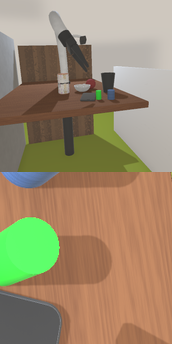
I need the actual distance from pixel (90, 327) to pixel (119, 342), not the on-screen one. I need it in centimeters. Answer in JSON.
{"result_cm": 2.0}
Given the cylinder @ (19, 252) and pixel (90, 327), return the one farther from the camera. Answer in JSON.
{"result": "pixel (90, 327)"}
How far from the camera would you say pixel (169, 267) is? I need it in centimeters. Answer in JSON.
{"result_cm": 35.1}
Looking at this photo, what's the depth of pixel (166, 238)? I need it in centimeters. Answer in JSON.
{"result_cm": 35.3}
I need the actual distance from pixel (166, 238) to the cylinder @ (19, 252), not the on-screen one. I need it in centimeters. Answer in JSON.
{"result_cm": 12.0}
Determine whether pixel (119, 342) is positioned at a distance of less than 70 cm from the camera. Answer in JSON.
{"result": true}
